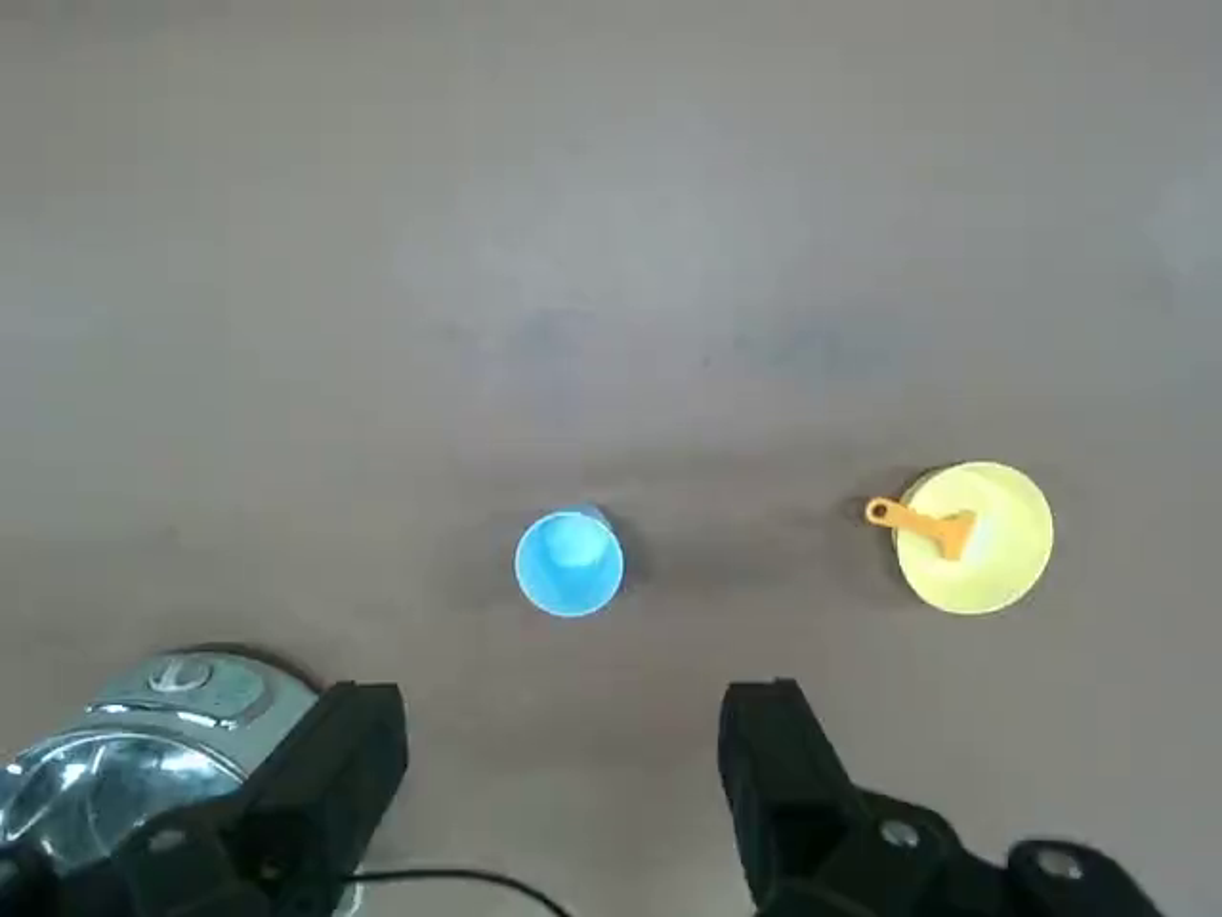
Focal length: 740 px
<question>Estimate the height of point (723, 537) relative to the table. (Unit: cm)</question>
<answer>0.0</answer>
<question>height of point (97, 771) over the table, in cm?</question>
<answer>9.2</answer>
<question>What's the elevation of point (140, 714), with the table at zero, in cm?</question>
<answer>11.1</answer>
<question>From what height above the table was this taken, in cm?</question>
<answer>58.7</answer>
